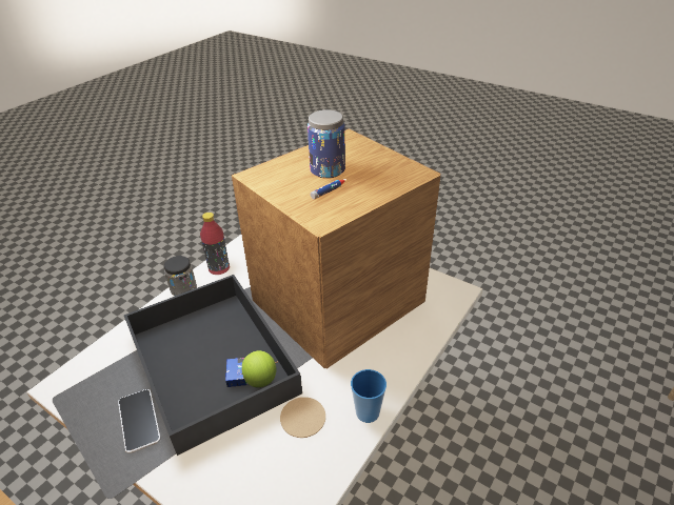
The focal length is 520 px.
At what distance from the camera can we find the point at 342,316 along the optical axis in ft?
3.934

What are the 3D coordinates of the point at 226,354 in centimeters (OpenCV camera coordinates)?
(-27.7, 25.6, 130.4)

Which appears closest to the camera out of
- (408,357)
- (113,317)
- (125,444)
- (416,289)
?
(125,444)

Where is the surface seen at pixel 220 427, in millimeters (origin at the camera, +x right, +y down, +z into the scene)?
(-252, 379, 1119)

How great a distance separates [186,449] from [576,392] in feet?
6.029

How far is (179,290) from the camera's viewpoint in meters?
1.452

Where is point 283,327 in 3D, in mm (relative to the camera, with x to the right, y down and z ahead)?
(-140, 198, 1359)

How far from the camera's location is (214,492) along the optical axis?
103.1cm

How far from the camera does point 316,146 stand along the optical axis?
1136 millimetres

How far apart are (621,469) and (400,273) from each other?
144.3 centimetres

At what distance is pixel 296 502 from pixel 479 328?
70.10 inches

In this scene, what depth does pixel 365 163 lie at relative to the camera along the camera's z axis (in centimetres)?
123.6

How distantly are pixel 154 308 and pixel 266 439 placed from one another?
47.2 centimetres

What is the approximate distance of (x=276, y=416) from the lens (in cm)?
116.6

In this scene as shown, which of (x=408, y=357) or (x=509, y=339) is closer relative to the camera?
(x=408, y=357)

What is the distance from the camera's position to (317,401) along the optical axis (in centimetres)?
118.9

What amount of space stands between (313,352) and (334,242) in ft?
1.168

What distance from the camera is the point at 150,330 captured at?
137.0 cm

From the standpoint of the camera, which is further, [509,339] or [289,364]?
[509,339]

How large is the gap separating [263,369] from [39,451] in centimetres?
154.3

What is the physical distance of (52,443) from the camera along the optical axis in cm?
214.9

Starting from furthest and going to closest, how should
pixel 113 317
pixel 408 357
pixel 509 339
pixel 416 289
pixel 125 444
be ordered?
pixel 113 317 → pixel 509 339 → pixel 416 289 → pixel 408 357 → pixel 125 444
